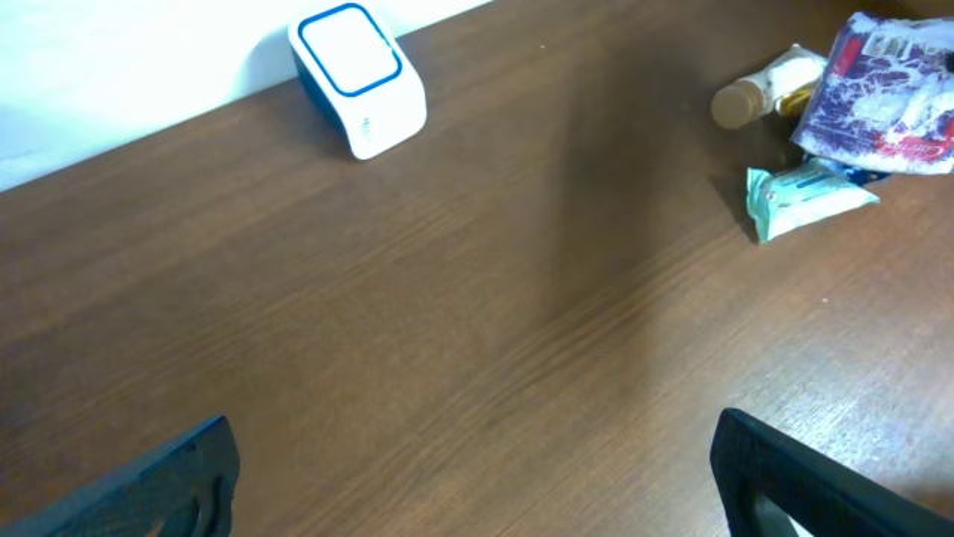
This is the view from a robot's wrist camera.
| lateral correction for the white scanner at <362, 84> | left |
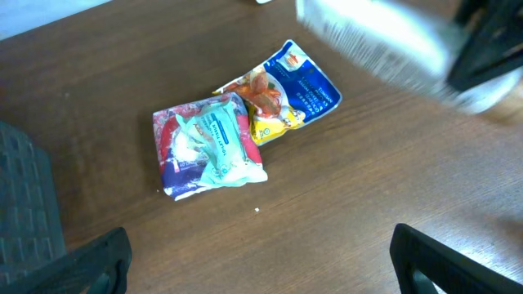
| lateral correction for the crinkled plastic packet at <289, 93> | right |
